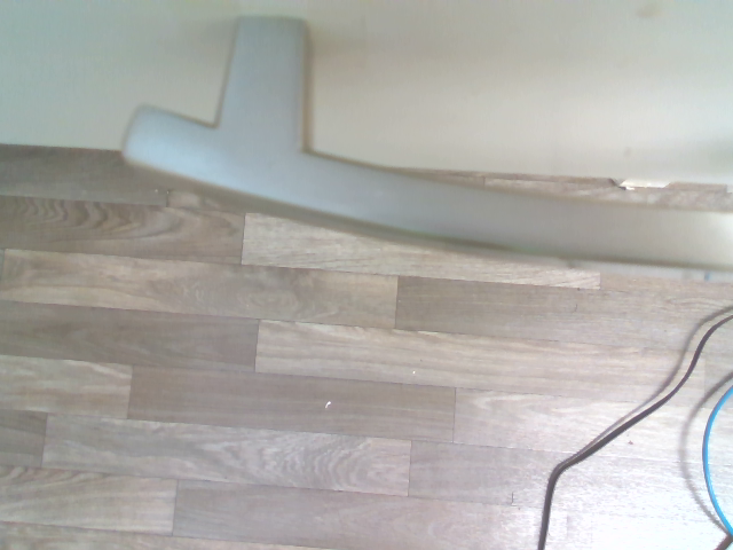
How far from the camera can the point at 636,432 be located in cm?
84.8

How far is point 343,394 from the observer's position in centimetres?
85.8

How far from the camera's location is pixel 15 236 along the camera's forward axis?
882 millimetres

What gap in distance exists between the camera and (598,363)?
0.857 m

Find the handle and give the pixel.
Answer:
[378, 201]

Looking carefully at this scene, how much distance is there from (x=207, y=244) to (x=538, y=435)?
1.555 ft

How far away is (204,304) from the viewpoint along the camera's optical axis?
871 mm

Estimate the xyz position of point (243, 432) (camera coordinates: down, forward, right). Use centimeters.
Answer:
(19.0, 85.6, -15.2)

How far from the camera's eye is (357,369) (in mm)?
861

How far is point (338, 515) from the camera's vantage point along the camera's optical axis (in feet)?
2.772

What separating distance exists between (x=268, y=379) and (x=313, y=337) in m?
0.076

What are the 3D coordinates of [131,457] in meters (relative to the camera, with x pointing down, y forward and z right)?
(0.219, 0.855, -0.289)

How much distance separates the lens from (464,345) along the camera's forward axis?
86.1 centimetres

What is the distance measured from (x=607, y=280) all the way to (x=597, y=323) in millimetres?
56

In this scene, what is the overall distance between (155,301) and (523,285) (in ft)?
1.515
